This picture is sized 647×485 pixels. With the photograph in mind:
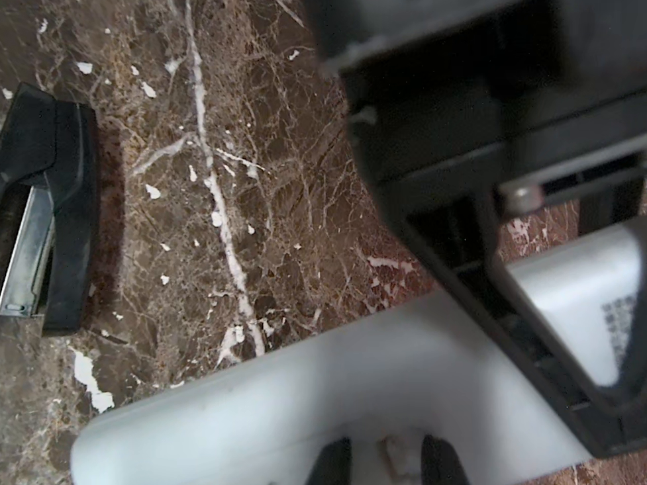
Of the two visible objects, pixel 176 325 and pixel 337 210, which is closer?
pixel 176 325

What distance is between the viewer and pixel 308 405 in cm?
9.9

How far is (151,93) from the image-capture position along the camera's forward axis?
0.27m

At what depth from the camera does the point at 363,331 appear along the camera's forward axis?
10.1cm

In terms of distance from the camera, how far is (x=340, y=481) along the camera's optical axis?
8.1 cm

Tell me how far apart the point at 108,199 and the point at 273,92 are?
115 mm

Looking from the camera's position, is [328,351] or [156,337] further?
[156,337]

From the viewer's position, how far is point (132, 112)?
26.0cm

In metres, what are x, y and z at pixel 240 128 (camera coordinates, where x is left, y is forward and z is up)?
(0.050, 0.285, 0.067)

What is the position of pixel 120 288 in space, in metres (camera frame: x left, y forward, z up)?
(0.103, 0.250, -0.021)

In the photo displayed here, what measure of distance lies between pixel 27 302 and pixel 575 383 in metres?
0.22

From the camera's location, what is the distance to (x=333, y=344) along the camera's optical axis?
0.335 ft

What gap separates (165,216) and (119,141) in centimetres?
4.4

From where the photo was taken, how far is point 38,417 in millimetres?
232

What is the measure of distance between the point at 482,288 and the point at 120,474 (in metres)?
0.09

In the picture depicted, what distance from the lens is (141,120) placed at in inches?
10.31

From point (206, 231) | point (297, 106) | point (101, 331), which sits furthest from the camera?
point (297, 106)

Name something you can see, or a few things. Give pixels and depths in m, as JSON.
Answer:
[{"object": "remote control", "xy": [235, 421], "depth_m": 0.104}]
